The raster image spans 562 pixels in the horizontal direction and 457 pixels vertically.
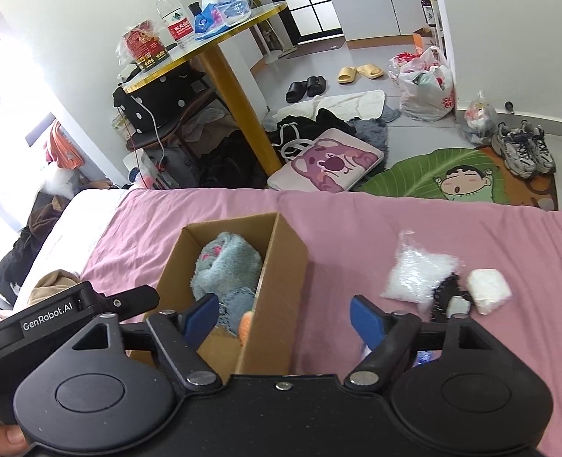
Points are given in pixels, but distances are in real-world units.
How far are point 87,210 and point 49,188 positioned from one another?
1.56 m

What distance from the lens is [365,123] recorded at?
1.19 m

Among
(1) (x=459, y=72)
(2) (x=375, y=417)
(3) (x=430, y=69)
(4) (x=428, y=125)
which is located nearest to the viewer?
(2) (x=375, y=417)

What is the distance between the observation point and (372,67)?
1446 millimetres

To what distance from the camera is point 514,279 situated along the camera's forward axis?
0.707 ft

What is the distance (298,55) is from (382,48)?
32.90 inches

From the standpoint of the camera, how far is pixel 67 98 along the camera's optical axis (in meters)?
0.95

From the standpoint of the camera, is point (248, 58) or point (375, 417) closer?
point (375, 417)

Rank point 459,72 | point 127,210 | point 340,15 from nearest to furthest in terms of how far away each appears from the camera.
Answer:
point 127,210 → point 459,72 → point 340,15

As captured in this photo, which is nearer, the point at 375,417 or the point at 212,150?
the point at 375,417

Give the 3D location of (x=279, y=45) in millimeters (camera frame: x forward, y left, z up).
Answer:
(2440, 25, 1919)

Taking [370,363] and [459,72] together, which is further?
[459,72]

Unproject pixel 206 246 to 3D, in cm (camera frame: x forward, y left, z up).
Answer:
(34.6, 9.6, -2.2)

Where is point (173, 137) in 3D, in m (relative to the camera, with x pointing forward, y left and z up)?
(1.095, 0.467, 0.398)

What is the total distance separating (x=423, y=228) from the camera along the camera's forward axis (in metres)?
0.30

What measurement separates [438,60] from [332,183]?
81.5cm

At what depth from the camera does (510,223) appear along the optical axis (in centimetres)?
25.1

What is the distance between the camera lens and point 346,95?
55.74 inches

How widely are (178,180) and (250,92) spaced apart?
0.69 metres

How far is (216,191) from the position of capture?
19.78 inches

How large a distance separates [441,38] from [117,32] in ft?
5.38

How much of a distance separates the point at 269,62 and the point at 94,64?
182.5cm

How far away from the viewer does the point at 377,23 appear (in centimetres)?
163.7
